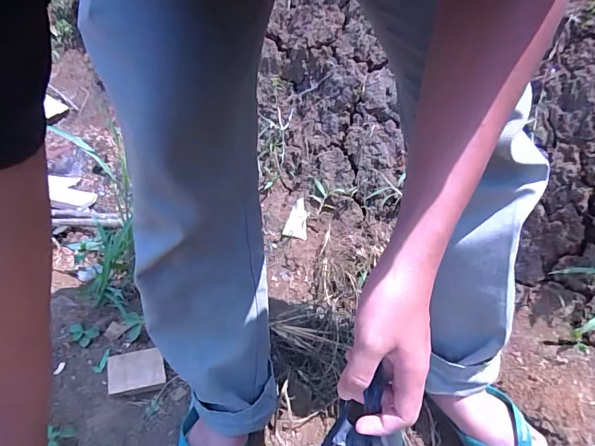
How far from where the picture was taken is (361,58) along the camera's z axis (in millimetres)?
1070

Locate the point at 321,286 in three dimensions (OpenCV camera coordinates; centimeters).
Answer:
(5.0, 13.3, 83.8)

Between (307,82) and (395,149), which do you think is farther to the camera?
(307,82)

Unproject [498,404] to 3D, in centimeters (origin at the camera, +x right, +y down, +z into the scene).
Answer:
(29.4, 26.6, 58.7)

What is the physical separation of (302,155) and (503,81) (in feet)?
2.720

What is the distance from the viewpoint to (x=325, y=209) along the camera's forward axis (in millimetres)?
995

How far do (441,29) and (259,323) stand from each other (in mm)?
405

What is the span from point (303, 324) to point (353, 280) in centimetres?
13.4

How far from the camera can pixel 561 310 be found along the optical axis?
2.310ft

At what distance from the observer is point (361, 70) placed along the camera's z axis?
1040mm

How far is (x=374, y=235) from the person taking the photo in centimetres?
87.7

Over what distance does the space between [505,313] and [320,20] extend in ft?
3.226

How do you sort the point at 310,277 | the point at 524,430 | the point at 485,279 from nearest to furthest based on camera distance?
the point at 485,279 < the point at 524,430 < the point at 310,277

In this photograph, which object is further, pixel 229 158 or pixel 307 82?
pixel 307 82

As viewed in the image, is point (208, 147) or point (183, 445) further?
point (183, 445)

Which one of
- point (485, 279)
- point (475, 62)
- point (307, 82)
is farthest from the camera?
point (307, 82)

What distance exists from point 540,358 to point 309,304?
0.414 meters

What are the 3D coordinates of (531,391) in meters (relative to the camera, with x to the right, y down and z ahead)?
(0.366, 0.263, 0.626)

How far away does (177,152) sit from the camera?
384 millimetres

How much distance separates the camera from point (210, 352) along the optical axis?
1.665 ft

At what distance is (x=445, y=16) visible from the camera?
1.074ft

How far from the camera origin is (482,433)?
553mm

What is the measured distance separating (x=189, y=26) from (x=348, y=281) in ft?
1.896
